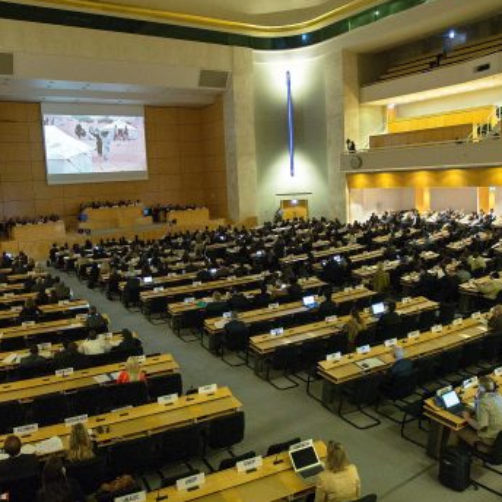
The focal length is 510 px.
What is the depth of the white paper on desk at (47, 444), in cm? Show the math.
Edge pixels: (34, 450), (63, 442)
Physical size ≈ 31.8 cm
Size in pixels = sqrt((63 - 34)^2 + (450 - 442)^2) = 30 px
Depth = focal length * physical size / size in pixels = 510 * 31.8 / 30 = 540.6 cm
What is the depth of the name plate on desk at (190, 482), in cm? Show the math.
Edge pixels: (175, 487), (205, 478)
Physical size ≈ 28.4 cm
Size in pixels = sqrt((205 - 175)^2 + (487 - 478)^2) = 31 px
Depth = focal length * physical size / size in pixels = 510 * 28.4 / 31 = 467.2 cm
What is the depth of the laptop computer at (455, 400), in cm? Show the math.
Edge pixels: (442, 391), (460, 414)
Physical size ≈ 34.5 cm
Size in pixels = sqrt((460 - 442)^2 + (414 - 391)^2) = 29 px
Depth = focal length * physical size / size in pixels = 510 * 34.5 / 29 = 606.7 cm
